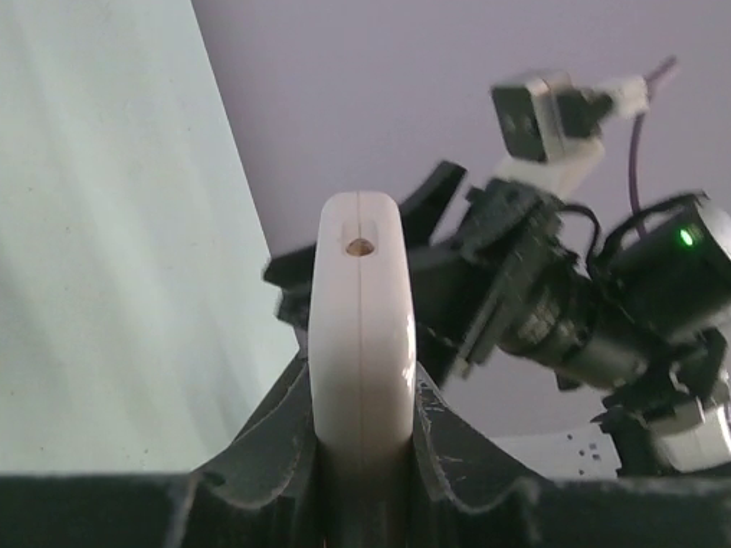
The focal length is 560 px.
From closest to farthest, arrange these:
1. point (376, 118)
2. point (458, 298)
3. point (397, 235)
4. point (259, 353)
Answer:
point (397, 235), point (458, 298), point (259, 353), point (376, 118)

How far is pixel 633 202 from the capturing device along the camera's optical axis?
71.4cm

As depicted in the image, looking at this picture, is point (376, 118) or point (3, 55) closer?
point (3, 55)

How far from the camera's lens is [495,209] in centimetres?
26.3

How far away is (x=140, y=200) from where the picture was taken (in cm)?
45.2

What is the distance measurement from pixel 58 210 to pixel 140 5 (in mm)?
296

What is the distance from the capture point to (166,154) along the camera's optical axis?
1.694 ft

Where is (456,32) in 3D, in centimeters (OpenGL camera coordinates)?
(11.8, 31.2, -72.6)

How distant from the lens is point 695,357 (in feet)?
1.045

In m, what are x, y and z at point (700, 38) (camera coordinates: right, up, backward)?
(0.407, 0.287, -0.676)

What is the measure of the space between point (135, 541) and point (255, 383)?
57.5 cm

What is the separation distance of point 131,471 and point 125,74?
1.071 ft

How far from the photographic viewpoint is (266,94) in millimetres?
776

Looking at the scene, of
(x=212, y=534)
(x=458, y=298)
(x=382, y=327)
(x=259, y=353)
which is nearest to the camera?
(x=212, y=534)

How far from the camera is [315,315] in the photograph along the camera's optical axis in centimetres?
9.7

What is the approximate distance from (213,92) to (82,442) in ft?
1.605

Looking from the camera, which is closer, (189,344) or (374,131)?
(189,344)

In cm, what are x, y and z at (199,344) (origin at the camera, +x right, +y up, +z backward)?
(-14.5, -6.2, -49.2)

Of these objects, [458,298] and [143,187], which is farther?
[143,187]

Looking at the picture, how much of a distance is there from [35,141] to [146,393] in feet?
0.583

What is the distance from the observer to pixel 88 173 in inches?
15.34

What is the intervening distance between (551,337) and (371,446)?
21.5cm

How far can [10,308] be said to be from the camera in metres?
0.290
